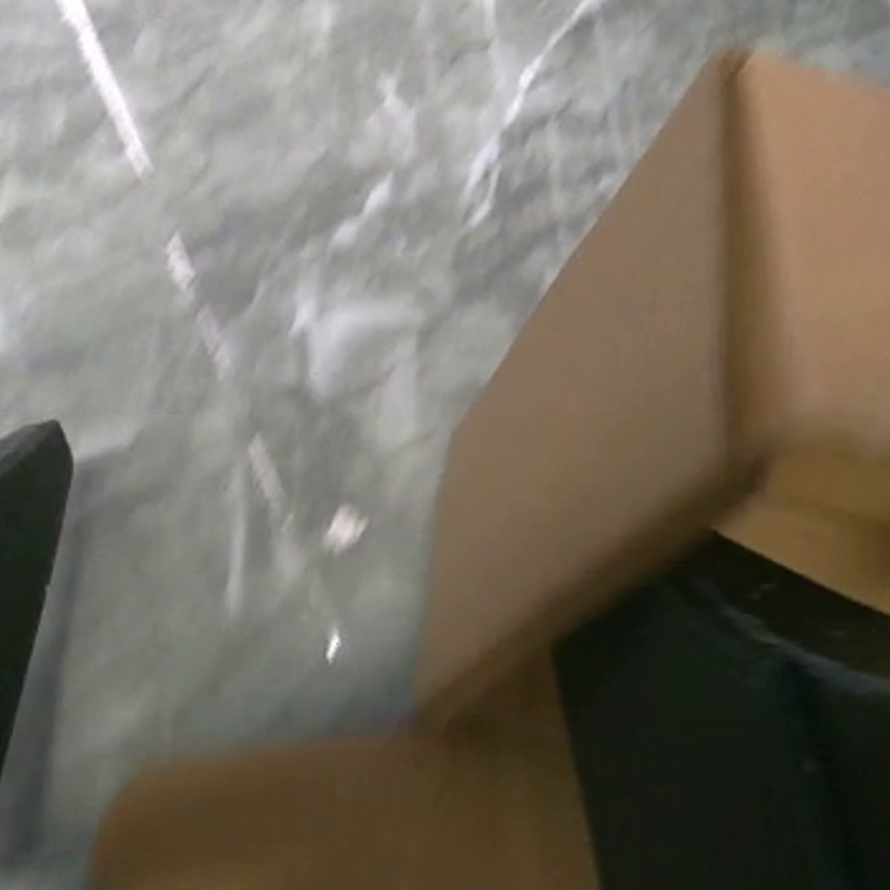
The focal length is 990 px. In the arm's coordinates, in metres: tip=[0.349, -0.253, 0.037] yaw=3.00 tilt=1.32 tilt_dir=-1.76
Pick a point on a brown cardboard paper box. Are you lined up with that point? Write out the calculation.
Brown cardboard paper box: pixel (838, 342)
Spot straight below the gripper: (274, 493)
Offset right in the image ≈ 0.035 m
Offset up in the image ≈ -0.011 m, after correcting for the viewing angle (in raw pixels, the point is above the landing spot)
Image right, in the arm's axes = (cos(yaw), sin(yaw)) = (cos(3.00), sin(3.00)) = (-0.990, 0.141)
Image up, in the arm's axes = (-sin(yaw), cos(yaw)) = (-0.141, -0.990)
Move = offset right * image right + offset up * image up = 0.035 * (-0.990, 0.141) + (-0.011) * (-0.141, -0.990) = (-0.033, 0.016) m
Target = tip + move = (0.349, -0.253) + (-0.033, 0.016) = (0.316, -0.237) m
Length of the move = sqrt((-0.033)^2 + 0.016^2) = 0.037 m
Lined up (within 0.02 m)? 0.037 >= 0.02, so no
